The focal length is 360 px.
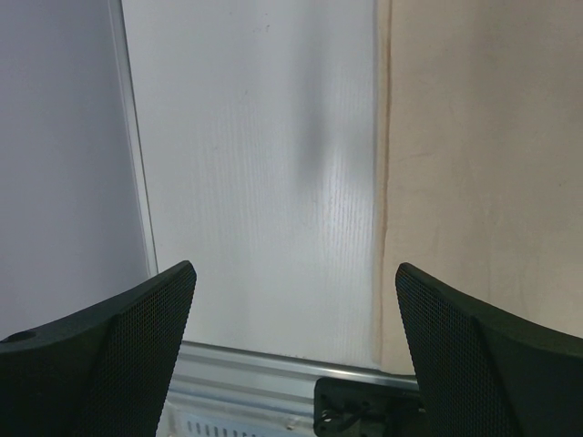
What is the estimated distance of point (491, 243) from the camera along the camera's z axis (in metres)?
0.267

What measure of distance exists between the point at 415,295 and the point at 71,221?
0.304 metres

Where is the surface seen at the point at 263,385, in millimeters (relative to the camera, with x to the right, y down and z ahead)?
(-34, 167, 360)

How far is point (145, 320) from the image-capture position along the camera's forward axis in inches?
3.96

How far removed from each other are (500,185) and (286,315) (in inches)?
8.17

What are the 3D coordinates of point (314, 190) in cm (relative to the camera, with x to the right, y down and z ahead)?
(1.4, -2.4, 28.7)

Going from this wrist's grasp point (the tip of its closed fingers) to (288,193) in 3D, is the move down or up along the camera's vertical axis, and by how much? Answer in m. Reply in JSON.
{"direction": "up", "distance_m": 0.043}

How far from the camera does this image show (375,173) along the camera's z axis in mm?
271

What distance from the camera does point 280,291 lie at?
32.4 cm

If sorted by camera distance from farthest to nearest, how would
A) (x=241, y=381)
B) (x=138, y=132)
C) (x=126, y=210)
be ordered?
1. (x=241, y=381)
2. (x=126, y=210)
3. (x=138, y=132)

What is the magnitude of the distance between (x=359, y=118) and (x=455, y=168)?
0.079m

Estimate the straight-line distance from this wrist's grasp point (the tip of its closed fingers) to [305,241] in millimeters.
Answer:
154

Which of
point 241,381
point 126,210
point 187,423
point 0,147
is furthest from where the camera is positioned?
point 187,423

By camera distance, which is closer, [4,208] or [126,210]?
[4,208]

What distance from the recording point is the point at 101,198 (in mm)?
335

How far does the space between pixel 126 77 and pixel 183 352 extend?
27.2 cm

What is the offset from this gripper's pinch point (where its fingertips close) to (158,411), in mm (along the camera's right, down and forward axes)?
(-43, 39, -39)

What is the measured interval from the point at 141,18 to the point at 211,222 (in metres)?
0.173

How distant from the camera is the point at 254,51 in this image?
264mm

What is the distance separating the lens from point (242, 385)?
0.366 meters

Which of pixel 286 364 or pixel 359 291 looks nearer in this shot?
pixel 359 291

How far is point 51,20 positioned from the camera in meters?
0.275

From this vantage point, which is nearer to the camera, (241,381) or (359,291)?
(359,291)

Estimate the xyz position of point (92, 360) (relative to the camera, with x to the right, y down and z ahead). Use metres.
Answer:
(-0.044, 0.030, 0.075)

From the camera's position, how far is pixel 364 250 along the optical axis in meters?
0.292

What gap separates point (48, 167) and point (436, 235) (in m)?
0.313

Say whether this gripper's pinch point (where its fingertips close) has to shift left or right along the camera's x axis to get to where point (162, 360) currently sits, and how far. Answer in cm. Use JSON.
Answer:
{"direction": "left", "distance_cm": 4.2}
